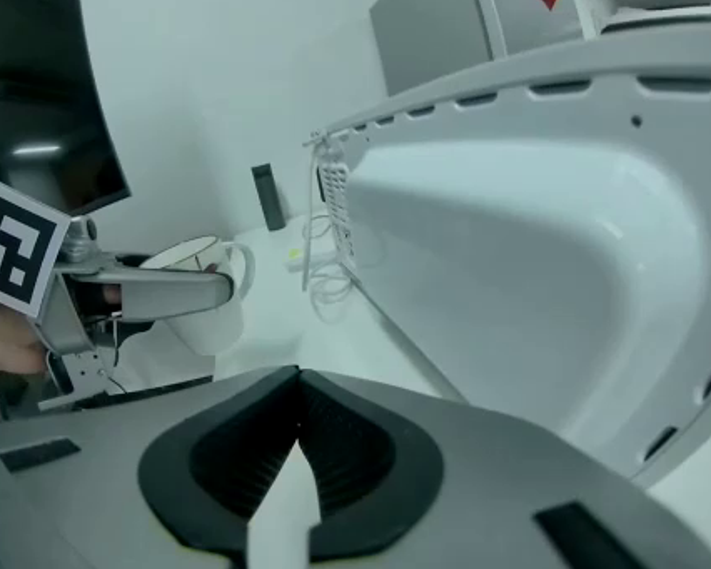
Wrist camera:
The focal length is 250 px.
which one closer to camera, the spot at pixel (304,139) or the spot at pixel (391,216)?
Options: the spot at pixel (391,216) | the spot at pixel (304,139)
the spot at pixel (391,216)
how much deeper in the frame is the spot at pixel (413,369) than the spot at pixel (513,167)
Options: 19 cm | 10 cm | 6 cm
19 cm
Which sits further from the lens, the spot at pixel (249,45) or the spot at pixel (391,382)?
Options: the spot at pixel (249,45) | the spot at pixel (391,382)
the spot at pixel (249,45)
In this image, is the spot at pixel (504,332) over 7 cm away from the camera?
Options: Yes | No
Yes
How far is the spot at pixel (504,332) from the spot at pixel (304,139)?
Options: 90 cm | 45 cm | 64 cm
90 cm
